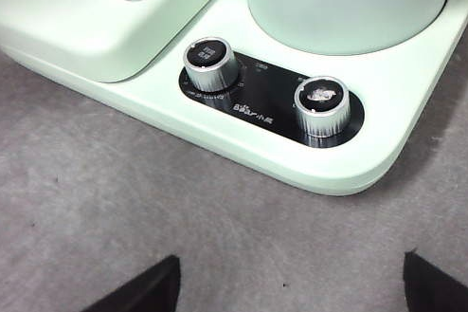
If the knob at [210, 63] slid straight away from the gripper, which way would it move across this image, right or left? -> Left.
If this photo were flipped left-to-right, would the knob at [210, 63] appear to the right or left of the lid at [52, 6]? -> Left.
